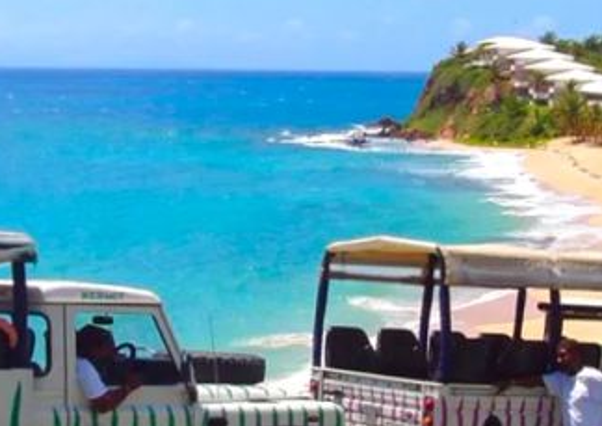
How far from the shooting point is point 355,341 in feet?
42.6

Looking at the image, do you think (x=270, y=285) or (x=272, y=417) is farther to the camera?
(x=270, y=285)

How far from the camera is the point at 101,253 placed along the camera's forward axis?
5861 centimetres

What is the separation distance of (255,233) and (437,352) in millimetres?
53283

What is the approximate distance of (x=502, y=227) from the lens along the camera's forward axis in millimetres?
62267

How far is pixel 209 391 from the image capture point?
36.4ft

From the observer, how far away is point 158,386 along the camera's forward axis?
10.6 metres

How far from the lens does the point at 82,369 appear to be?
1034 centimetres

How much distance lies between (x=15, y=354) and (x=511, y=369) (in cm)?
432

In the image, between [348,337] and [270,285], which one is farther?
[270,285]

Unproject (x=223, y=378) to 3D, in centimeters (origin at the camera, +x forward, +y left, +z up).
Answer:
(1192, 54, -116)

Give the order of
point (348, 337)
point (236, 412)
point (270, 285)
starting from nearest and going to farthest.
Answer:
point (236, 412) < point (348, 337) < point (270, 285)

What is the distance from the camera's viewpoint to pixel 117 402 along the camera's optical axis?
33.7 feet

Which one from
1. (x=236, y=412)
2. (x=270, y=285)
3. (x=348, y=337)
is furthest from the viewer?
(x=270, y=285)

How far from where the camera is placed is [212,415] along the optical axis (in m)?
10.7

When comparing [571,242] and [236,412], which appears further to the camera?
[571,242]

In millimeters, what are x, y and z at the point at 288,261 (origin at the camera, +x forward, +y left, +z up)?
(56526, 402, -1601)

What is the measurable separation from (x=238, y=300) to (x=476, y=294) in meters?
8.42

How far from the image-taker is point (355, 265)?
1334cm

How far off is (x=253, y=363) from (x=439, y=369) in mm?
1294

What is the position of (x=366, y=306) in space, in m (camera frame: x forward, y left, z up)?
(40.32, -1.55, -2.19)

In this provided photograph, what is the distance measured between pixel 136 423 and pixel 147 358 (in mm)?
524

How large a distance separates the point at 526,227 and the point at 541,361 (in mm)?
48970
